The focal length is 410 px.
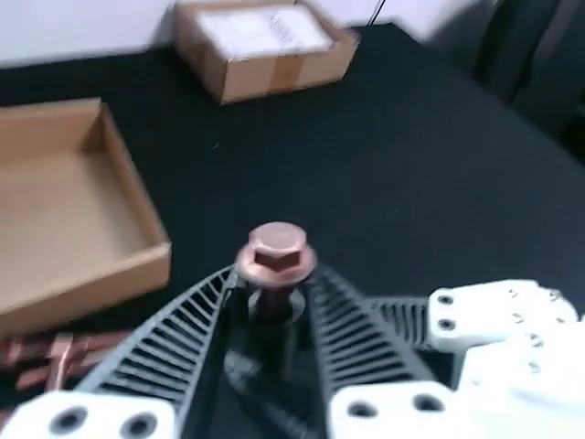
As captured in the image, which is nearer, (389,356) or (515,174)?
(389,356)

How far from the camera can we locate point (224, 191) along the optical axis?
0.367 metres

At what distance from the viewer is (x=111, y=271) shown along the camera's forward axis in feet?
0.854

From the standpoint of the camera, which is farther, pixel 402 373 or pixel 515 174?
pixel 515 174

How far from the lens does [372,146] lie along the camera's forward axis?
1.459ft

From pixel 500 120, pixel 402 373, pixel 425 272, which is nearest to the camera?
pixel 402 373

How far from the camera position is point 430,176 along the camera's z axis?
43.6 cm

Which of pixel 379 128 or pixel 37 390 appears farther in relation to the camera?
pixel 379 128

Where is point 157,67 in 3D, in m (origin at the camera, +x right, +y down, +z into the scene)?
(-0.135, -0.156, 0.446)

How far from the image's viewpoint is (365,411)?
7.4 centimetres

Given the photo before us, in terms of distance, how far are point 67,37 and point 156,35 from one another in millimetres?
96

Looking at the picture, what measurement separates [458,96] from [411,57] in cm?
8.5

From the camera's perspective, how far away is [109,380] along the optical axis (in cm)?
8.3

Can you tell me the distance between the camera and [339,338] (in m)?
0.096

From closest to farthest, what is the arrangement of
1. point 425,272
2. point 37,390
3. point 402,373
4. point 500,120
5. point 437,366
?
1. point 402,373
2. point 437,366
3. point 37,390
4. point 425,272
5. point 500,120

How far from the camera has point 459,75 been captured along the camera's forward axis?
567mm

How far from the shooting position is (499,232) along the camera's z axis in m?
0.410

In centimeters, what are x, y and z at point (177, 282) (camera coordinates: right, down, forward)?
(-7.9, 5.1, 30.7)

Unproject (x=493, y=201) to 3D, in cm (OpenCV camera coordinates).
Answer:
(21.7, -1.2, 43.4)

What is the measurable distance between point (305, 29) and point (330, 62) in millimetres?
67

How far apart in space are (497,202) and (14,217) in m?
0.441

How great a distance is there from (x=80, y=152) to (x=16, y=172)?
5.0cm

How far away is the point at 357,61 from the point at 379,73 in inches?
1.26
